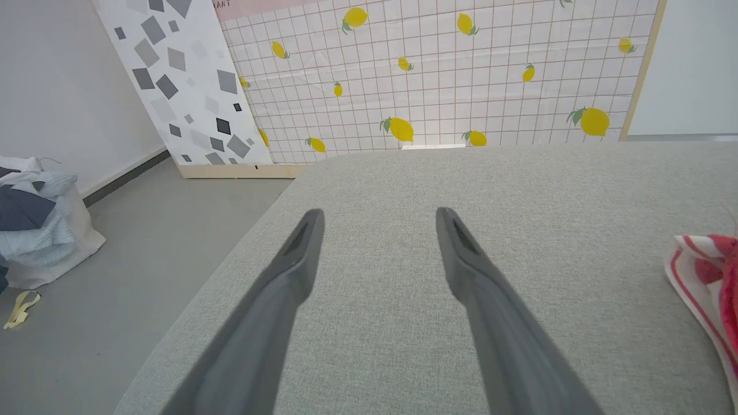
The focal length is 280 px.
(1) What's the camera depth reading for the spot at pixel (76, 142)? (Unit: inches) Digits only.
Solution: 52.0
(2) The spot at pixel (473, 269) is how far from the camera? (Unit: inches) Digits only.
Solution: 3.0
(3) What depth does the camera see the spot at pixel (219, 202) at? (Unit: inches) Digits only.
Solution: 48.5
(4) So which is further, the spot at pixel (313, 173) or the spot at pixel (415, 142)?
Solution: spot at pixel (415, 142)
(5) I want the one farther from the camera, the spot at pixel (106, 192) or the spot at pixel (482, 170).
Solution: spot at pixel (106, 192)
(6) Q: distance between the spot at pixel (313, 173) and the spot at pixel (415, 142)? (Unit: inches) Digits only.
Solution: 23.8
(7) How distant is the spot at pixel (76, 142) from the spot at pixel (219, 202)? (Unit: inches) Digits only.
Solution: 33.1
